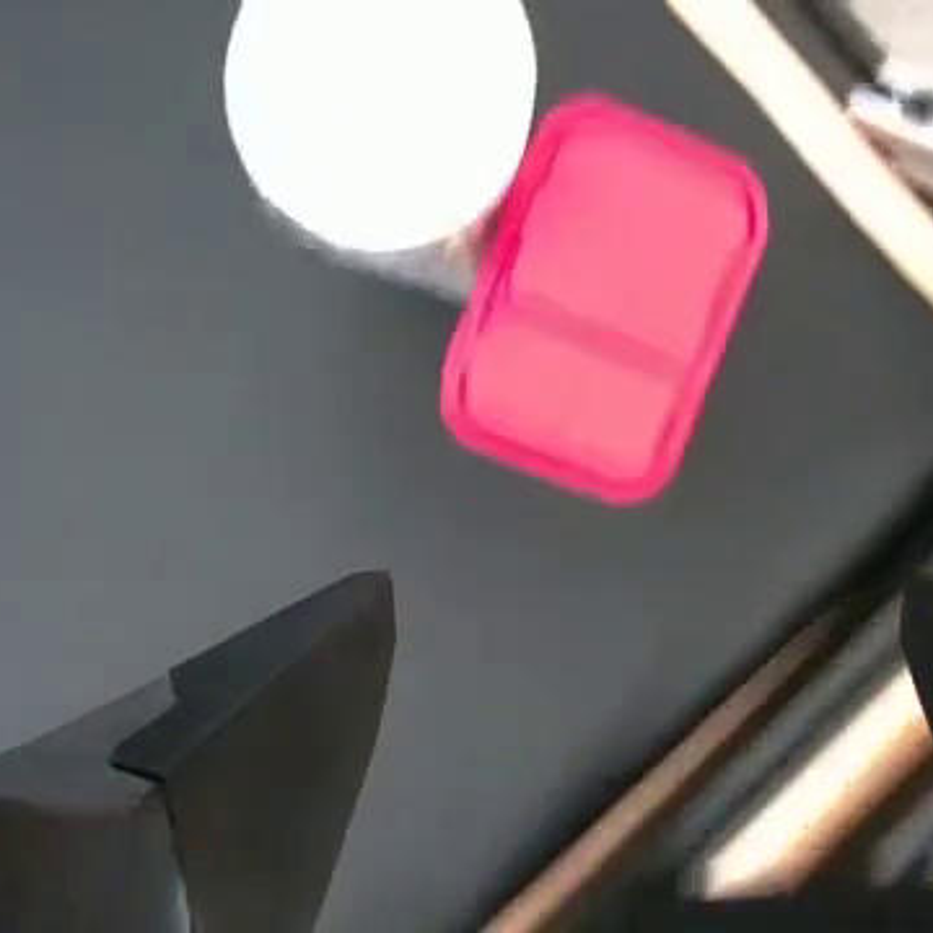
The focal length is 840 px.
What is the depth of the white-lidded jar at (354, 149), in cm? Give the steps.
True size ≈ 4.4 cm
Opposite edges: (237, 149), (522, 149)
Size in pixels = 522 - 237 = 285 px
Distance from the camera = focal length * true size / size in pixels = 840 * 4.4 / 285 = 13.0 cm
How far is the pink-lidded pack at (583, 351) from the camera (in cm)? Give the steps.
True size ≈ 6.9 cm
Opposite edges: (535, 475), (672, 128)
Size in pixels = sqrt((672 - 535)^2 + (475 - 128)^2) = 373 px
Distance from the camera = focal length * true size / size in pixels = 840 * 6.9 / 373 = 15.5 cm
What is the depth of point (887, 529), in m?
0.258
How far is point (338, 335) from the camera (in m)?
0.231
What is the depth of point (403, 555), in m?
0.242
